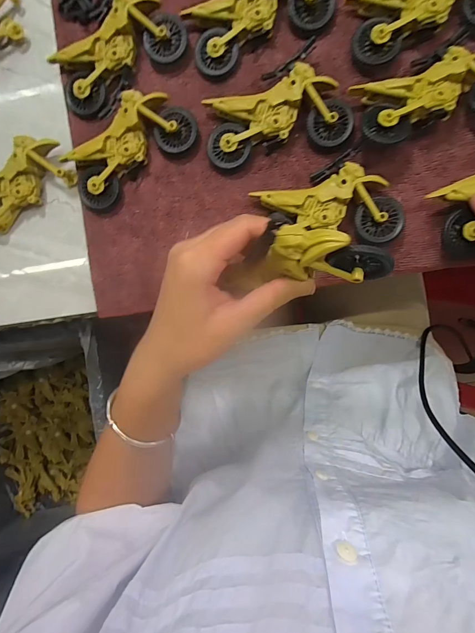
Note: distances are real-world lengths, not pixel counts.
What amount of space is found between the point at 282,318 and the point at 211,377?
0.125m

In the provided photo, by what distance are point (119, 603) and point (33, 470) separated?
0.683 metres

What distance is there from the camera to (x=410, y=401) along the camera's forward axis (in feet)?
1.255

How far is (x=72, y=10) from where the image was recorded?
278 millimetres

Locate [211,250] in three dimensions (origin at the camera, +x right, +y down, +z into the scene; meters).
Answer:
(-0.015, -0.037, 0.183)

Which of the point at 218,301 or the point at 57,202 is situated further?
the point at 57,202

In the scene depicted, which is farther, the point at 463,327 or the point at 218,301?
the point at 463,327

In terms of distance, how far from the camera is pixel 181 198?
28.6 centimetres

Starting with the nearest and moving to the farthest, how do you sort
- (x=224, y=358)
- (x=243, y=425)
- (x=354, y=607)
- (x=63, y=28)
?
(x=354, y=607) → (x=63, y=28) → (x=243, y=425) → (x=224, y=358)

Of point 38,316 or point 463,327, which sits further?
point 463,327

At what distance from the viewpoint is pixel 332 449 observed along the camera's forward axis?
321 millimetres

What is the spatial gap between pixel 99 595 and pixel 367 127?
0.351 meters

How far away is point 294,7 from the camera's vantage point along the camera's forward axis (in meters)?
0.256

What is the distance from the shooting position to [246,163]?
278 mm

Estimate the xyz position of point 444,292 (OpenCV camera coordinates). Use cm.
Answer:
(40.1, -4.9, 63.1)

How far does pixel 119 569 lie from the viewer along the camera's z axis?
0.664 feet

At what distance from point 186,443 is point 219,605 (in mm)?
244

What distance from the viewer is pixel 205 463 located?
381 mm

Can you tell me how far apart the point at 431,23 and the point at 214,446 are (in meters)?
0.443

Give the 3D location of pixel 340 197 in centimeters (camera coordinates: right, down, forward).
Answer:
(8.0, -9.4, 25.3)

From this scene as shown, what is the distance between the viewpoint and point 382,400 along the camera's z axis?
0.371 m

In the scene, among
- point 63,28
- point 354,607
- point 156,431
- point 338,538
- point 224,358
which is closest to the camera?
point 354,607

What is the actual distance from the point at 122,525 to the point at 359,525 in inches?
6.47
